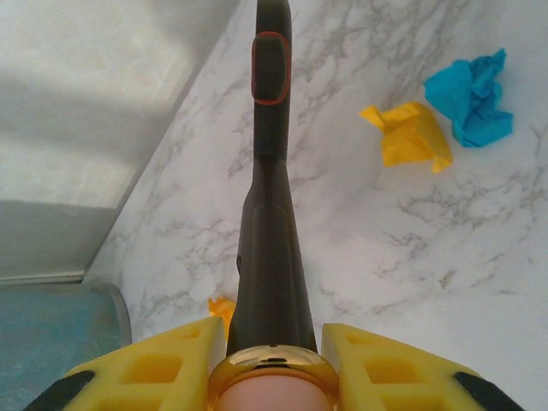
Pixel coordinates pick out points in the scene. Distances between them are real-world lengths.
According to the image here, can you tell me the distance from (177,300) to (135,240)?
0.167 m

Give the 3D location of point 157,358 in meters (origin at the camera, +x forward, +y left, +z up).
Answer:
(0.071, 0.025, -0.032)

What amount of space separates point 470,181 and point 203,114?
342 millimetres

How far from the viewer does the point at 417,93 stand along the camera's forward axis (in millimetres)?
252

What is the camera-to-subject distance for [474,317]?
0.215 meters

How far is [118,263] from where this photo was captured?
617 millimetres

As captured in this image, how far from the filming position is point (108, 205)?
2.116 feet

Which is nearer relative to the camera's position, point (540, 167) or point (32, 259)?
point (540, 167)

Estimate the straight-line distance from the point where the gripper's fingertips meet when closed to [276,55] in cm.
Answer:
11.2

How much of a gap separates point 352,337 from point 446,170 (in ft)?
0.633

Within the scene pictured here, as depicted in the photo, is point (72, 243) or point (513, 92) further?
point (72, 243)

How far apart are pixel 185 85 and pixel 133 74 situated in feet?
0.240

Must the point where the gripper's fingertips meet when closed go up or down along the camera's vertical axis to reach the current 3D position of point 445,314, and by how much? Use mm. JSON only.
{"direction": "down", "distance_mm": 36}

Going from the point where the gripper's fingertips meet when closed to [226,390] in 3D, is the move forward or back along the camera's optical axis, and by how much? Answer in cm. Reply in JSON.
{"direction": "back", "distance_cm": 2.1}

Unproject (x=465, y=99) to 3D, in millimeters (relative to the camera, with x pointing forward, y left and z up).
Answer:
(208, -119, 68)

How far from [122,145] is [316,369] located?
0.551 meters

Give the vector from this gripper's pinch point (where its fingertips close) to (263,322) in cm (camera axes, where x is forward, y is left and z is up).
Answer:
(-1.2, 0.3, 0.8)

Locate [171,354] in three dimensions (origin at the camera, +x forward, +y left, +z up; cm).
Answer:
(7.1, 2.2, -3.1)

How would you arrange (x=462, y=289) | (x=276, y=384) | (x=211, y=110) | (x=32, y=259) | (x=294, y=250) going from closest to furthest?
(x=276, y=384) < (x=294, y=250) < (x=462, y=289) < (x=211, y=110) < (x=32, y=259)

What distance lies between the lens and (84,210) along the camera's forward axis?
2.055ft

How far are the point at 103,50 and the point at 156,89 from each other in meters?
0.088

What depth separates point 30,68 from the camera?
391 millimetres

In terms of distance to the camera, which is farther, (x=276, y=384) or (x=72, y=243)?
(x=72, y=243)

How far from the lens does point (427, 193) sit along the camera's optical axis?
0.241m

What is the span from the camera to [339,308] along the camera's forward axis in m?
0.285

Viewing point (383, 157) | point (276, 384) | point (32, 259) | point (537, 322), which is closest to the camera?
point (276, 384)

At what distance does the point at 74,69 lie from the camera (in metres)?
0.413
